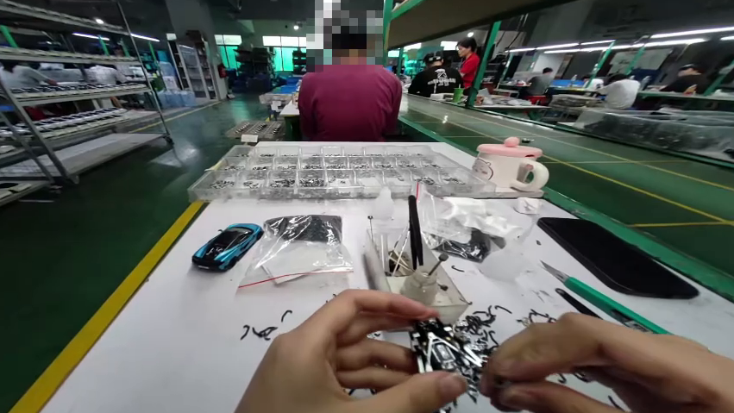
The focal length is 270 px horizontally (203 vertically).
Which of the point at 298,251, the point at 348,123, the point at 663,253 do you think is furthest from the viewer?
the point at 348,123

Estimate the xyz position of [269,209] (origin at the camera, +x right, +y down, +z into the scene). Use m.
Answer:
(-0.157, 0.007, 0.419)

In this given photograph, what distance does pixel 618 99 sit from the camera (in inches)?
201.38

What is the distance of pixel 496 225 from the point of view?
37.9 centimetres

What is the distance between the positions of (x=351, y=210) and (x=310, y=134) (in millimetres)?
887

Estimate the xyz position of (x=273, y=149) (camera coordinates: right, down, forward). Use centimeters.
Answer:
(-24.0, -19.0, 66.6)

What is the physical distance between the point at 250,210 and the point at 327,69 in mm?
953

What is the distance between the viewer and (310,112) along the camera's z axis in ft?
3.60

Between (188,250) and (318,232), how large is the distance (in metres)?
0.16

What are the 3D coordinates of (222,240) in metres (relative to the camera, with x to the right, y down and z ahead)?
(-0.171, 0.054, 0.305)

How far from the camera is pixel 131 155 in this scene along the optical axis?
2582mm

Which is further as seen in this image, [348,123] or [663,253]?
[348,123]

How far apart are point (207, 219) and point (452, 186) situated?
0.42 metres

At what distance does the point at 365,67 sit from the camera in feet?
3.51

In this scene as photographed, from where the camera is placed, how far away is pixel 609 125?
48.77 inches

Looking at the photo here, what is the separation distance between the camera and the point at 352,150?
2.292 feet

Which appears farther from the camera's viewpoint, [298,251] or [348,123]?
[348,123]

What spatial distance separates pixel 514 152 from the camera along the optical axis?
531mm

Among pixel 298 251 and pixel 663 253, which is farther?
pixel 663 253

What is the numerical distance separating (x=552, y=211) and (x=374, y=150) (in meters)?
0.41

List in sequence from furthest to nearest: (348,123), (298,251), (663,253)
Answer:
(348,123)
(663,253)
(298,251)

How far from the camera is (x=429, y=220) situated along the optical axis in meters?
0.36

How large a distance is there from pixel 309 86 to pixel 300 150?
579 millimetres
